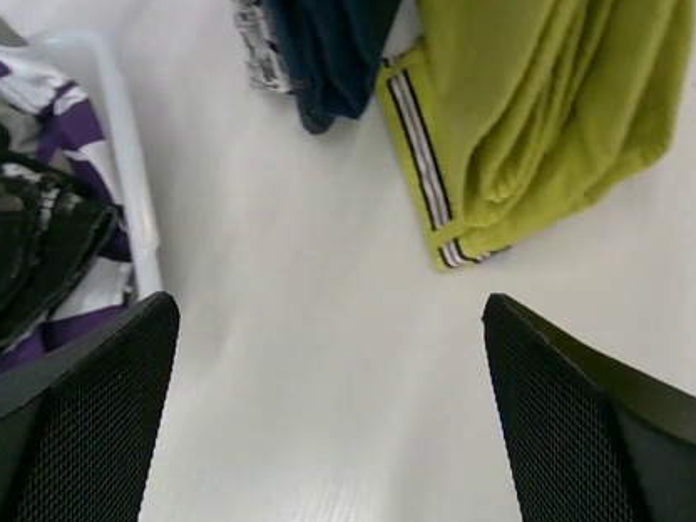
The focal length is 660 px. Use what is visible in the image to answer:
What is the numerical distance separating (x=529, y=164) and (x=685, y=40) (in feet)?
0.350

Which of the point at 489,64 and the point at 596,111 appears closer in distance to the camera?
the point at 596,111

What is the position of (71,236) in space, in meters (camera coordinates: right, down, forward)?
(-0.175, -0.015, 0.410)

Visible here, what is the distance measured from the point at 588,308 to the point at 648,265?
55mm

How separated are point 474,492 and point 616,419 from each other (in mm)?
359

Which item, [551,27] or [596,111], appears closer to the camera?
[551,27]

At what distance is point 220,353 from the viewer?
0.470 meters

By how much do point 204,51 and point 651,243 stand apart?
1.326 feet

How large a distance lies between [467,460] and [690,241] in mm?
223

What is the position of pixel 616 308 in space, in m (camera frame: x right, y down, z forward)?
(0.185, 0.033, 0.454)

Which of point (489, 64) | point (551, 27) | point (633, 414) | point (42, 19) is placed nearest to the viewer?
point (633, 414)

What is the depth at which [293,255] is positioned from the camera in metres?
0.494

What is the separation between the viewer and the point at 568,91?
1.004 feet

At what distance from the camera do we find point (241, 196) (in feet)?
1.698

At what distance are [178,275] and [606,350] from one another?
311 millimetres

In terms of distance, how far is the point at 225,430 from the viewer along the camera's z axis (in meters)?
0.448

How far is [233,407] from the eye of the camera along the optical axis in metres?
0.454

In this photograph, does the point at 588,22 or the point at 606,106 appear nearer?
the point at 588,22

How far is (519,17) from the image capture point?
293 millimetres

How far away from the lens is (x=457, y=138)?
0.383 meters

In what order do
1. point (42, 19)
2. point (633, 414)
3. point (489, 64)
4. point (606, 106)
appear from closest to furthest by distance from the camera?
point (633, 414)
point (606, 106)
point (489, 64)
point (42, 19)

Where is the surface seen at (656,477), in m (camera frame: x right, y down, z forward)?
(0.034, 0.024, 0.074)

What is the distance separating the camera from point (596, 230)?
477 mm
